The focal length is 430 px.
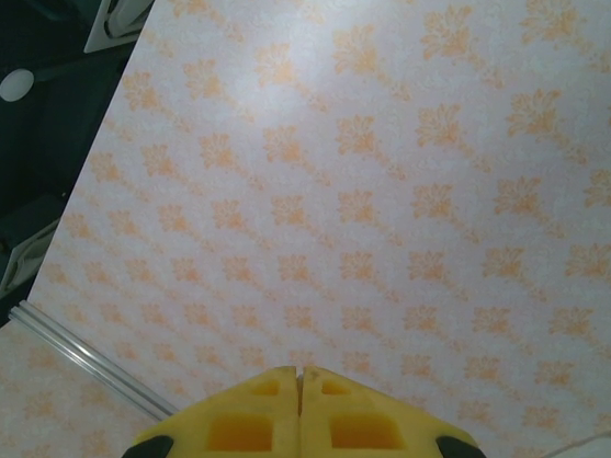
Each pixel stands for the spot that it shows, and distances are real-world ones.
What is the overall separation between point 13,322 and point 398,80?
85.1cm

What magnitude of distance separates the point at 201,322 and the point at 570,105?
0.622 metres

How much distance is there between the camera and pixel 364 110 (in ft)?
1.611

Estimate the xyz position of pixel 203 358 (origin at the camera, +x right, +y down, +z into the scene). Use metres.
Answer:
(-0.190, 0.241, 0.794)

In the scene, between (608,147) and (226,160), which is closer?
(608,147)

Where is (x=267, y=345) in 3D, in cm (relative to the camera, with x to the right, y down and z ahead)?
(-6.6, 19.9, 73.1)

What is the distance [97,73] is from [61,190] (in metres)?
1.089

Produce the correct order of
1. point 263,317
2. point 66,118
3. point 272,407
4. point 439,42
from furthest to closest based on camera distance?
point 66,118 → point 263,317 → point 439,42 → point 272,407

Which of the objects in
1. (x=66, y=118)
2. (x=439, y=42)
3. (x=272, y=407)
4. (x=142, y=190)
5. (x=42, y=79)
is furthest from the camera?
(x=66, y=118)

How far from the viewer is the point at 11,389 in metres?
0.771

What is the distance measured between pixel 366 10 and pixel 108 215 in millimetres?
491

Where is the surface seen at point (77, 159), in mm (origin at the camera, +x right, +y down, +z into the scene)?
(-1867, -570, 3471)

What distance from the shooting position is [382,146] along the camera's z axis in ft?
1.664

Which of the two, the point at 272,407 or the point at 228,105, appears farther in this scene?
the point at 228,105

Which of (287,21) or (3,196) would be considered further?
(3,196)

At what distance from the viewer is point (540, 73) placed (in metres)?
0.426

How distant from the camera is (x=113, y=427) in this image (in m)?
0.831

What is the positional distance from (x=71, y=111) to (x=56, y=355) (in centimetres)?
301.9

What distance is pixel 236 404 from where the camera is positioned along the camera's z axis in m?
0.074

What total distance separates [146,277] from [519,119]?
0.602m

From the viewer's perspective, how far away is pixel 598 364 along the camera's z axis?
0.571m

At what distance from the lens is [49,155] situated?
3472 mm

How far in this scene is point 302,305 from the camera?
2.180 feet
